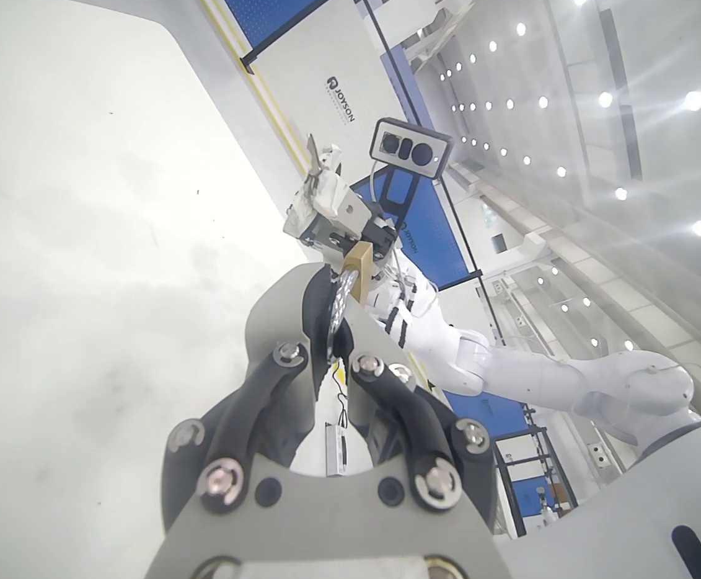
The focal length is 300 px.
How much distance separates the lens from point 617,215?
4604 millimetres

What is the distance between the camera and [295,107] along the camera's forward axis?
290.6 centimetres

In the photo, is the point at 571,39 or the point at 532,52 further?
the point at 532,52

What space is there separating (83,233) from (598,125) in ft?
19.521

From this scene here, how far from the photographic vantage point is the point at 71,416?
7.75 inches

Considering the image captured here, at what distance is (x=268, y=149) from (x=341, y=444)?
251.1cm

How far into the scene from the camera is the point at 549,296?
5.944 metres

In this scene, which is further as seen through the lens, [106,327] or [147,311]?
[147,311]

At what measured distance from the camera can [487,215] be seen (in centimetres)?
621.1

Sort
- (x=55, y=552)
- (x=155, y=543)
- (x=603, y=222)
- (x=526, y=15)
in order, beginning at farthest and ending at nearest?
(x=603, y=222)
(x=526, y=15)
(x=155, y=543)
(x=55, y=552)

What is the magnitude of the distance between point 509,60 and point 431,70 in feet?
5.925

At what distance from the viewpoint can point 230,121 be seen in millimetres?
2219

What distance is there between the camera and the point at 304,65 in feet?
8.791

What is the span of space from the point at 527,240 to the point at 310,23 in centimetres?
527.3

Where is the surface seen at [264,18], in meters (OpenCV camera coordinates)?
(-0.760, -2.415, 2.496)

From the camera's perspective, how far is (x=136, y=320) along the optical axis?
0.270 meters

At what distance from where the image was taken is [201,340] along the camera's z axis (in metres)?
0.335

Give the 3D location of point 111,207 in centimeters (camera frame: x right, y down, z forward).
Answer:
(-24.6, -8.4, 28.6)

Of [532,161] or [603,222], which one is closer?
[603,222]

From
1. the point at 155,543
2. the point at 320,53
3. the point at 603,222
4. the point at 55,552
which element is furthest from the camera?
the point at 603,222

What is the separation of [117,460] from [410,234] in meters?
3.561

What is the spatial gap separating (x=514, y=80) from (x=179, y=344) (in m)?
6.958

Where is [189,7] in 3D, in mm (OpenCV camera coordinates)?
(-1295, -2287, 2183)
